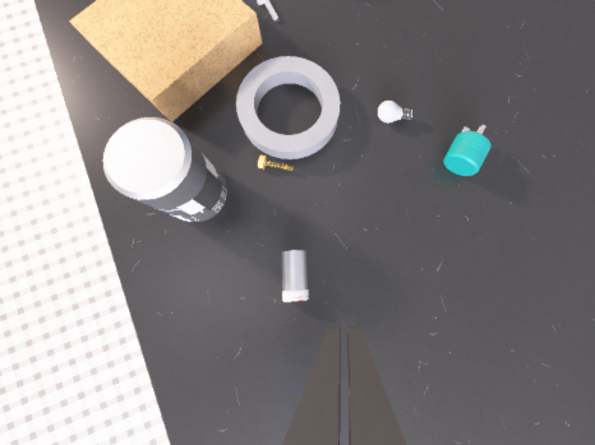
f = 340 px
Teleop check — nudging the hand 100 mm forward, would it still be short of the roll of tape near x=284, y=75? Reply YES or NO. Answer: YES
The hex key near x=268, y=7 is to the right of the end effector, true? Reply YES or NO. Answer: NO
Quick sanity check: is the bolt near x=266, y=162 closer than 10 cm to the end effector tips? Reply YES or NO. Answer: NO
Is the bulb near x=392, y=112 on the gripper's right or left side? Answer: Right
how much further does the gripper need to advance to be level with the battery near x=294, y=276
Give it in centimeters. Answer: Approx. 19.0 cm
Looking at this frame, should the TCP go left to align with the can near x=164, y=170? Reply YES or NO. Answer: YES
